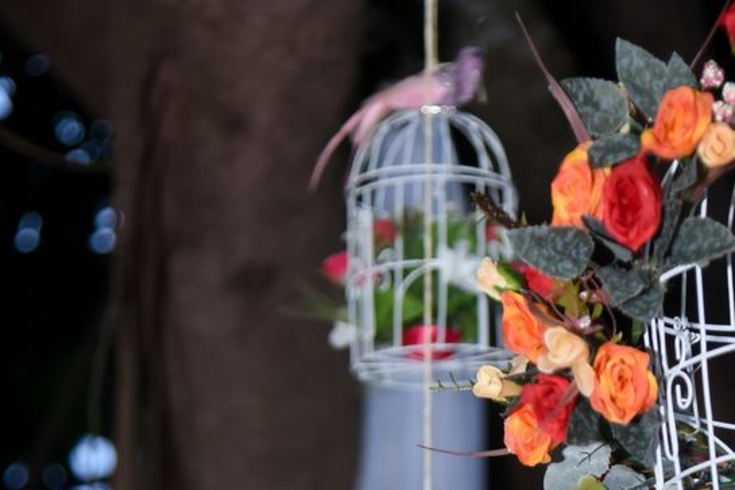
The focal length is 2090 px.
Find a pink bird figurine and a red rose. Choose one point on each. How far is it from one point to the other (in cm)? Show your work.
Pink bird figurine: pixel (409, 97), depth ≈ 162.8 cm
Red rose: pixel (631, 203), depth ≈ 109.4 cm
Gap in the image plane ≈ 15.6 cm
Depth gap = 162.8 - 109.4 = 53.4 cm
Straight-line distance = sqrt(gap in the image plane^2 + depth gap^2) = sqrt(15.6^2 + 53.4^2) = 55.6 cm
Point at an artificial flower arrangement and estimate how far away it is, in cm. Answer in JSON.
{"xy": [413, 297], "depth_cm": 169.0}
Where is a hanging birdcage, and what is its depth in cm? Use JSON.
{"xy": [401, 245], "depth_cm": 170.6}
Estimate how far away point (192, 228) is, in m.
1.932
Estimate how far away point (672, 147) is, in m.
1.095
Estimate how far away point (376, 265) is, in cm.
171.6
